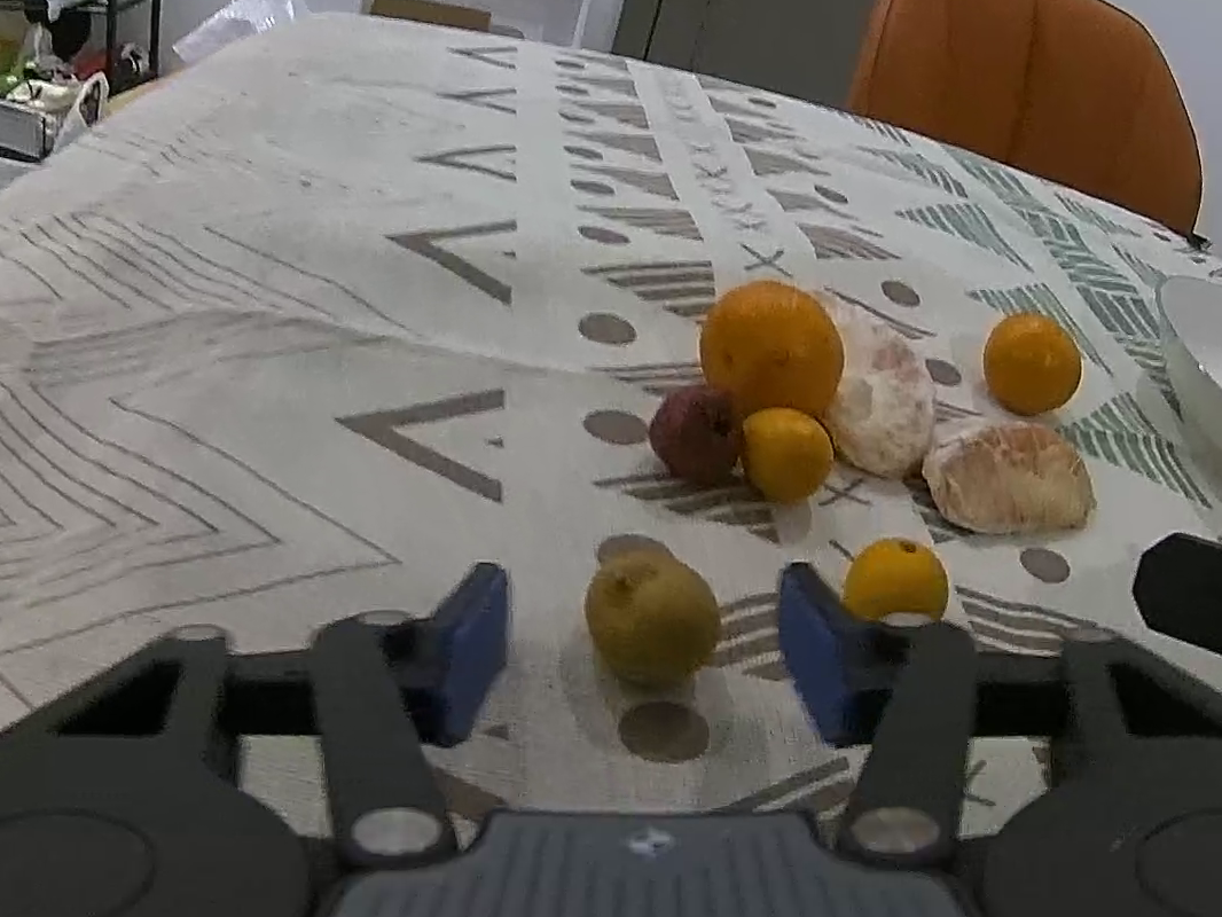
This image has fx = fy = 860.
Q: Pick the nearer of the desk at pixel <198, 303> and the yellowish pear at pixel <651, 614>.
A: the yellowish pear
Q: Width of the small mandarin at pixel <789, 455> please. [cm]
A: approx. 2.6 cm
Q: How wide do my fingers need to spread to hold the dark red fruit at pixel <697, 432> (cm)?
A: approx. 2.4 cm
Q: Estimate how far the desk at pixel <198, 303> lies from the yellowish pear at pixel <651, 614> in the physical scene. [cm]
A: approx. 16.7 cm
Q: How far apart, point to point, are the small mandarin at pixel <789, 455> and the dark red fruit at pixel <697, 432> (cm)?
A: approx. 2.5 cm
